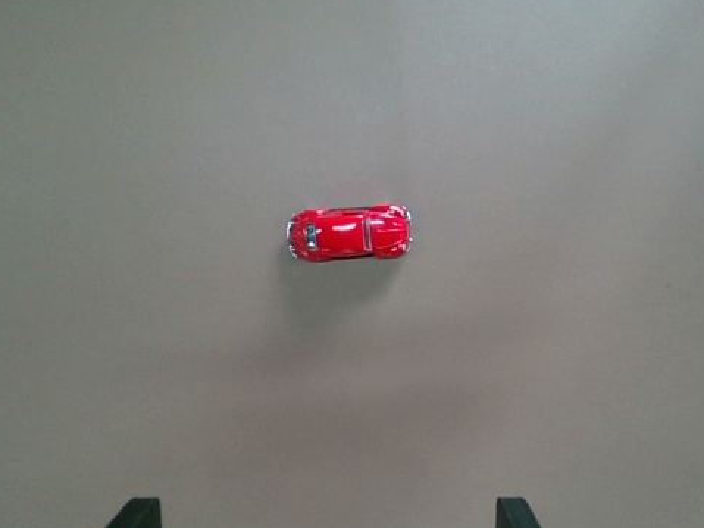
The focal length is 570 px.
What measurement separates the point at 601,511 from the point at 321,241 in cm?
39.5

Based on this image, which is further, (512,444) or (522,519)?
(512,444)

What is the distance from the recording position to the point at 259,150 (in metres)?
0.527

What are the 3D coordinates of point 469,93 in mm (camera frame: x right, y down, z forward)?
(106, -153, 519)

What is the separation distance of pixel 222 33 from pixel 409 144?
19.2 cm

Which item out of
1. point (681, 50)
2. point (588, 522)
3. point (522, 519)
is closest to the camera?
point (522, 519)

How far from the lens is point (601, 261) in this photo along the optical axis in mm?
534

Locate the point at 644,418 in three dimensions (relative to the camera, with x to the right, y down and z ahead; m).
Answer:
(0.291, 0.154, 0.549)

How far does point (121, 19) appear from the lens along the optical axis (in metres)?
0.515

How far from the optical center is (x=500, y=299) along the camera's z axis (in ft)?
1.768

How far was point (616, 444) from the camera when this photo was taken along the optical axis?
55.3cm

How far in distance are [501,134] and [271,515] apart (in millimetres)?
433

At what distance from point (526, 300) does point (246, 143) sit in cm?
30.0

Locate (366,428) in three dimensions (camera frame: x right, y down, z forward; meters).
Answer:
(0.015, 0.162, 0.554)

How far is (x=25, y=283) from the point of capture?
541mm

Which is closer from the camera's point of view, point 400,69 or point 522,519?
point 522,519

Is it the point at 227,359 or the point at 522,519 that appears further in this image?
the point at 227,359

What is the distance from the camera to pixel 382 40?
51.4 centimetres

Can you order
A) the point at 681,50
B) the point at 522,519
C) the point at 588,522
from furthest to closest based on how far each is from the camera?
1. the point at 588,522
2. the point at 681,50
3. the point at 522,519

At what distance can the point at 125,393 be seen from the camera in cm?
55.1

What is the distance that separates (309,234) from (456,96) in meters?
0.182

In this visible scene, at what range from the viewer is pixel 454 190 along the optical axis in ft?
1.736

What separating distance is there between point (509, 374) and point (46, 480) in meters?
0.471
